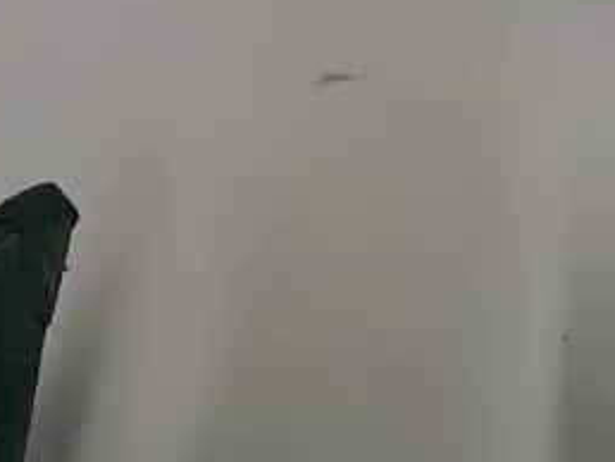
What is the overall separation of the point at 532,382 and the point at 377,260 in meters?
0.031

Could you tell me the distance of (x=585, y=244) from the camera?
0.154 meters

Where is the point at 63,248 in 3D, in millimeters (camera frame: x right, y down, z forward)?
(-27, 2, 104)

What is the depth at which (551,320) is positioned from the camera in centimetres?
14.8

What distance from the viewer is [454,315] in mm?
149

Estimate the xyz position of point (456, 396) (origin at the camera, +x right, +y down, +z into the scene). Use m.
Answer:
(0.022, 0.024, 0.142)

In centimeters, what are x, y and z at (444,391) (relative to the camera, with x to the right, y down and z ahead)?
(2.0, 2.4, 14.3)

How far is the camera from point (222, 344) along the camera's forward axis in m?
0.148

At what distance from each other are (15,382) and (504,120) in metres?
0.107

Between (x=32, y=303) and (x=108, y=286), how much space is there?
0.062 metres

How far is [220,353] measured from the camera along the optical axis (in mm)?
148

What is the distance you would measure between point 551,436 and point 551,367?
0.011 meters

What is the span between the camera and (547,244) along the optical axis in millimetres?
154

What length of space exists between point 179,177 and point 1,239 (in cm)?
7.9

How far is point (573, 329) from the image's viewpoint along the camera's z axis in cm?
14.6

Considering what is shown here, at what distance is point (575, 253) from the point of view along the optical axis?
153 mm

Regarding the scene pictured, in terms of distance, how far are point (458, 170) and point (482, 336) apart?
31 mm

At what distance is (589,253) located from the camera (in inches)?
6.02
